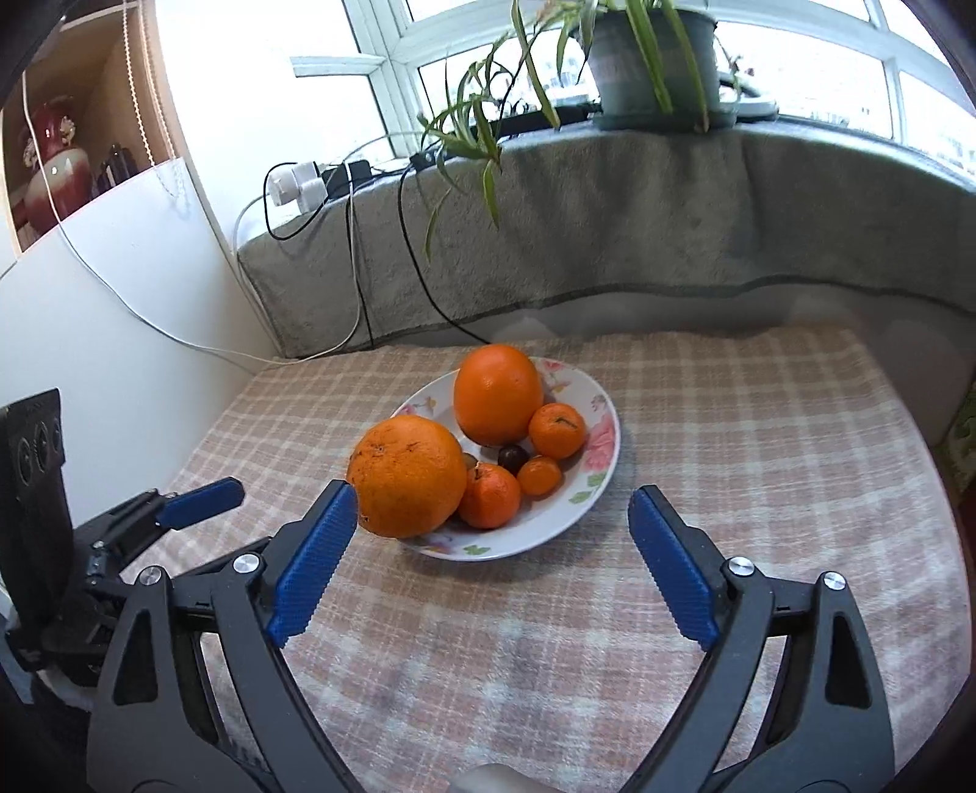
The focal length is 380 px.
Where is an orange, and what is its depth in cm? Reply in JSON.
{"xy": [408, 474], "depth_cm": 18.5}
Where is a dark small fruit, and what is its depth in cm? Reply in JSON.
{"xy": [513, 455], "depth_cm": 24.4}
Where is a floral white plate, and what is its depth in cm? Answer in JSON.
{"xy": [543, 518], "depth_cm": 20.4}
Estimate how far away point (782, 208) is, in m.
0.231
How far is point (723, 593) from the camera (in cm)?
5.9
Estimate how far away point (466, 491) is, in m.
0.216
